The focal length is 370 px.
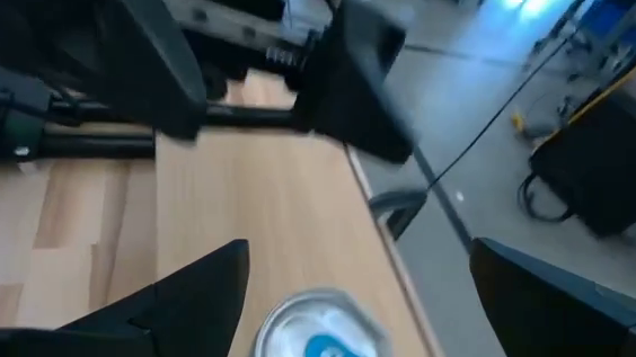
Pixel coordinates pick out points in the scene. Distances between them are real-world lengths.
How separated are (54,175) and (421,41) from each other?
3.131m

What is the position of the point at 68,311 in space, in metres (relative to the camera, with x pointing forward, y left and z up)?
(0.276, 0.188, -0.100)

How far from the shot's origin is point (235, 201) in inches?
12.97

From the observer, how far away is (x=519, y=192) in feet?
6.533

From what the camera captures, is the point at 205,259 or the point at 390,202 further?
the point at 390,202

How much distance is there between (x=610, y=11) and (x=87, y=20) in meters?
4.345

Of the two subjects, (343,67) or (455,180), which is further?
(455,180)

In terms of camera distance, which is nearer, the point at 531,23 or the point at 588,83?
the point at 588,83

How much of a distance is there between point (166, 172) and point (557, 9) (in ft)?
15.603

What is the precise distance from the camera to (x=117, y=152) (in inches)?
14.93

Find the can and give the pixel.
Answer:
[315, 350]

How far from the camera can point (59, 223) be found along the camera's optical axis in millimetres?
319

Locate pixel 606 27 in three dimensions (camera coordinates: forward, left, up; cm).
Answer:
(325.3, -262.7, 137.7)

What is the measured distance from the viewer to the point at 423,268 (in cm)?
146.2

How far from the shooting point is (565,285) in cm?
7.0

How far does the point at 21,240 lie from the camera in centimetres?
30.1

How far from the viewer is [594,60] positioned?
3.385 m

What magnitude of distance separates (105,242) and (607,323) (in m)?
0.351
